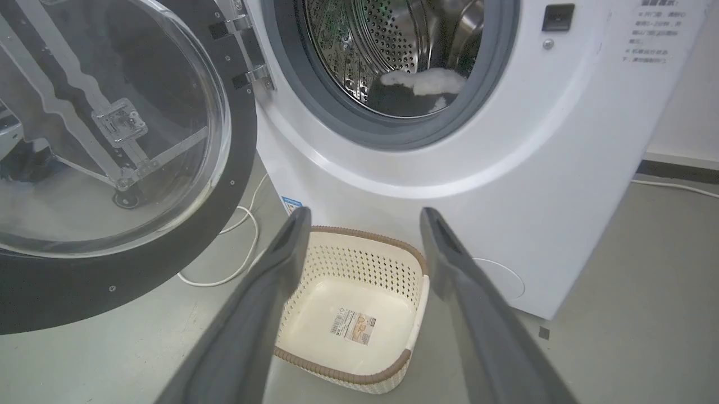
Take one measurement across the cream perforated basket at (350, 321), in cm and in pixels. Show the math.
True span: about 24.6 cm
Opposite edges: (332, 382), (376, 235)
Span in the image = sqrt((376 - 332)^2 + (382 - 235)^2) = 153 px
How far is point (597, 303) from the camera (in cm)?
49.0
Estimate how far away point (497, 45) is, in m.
0.267
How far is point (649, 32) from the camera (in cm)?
19.1
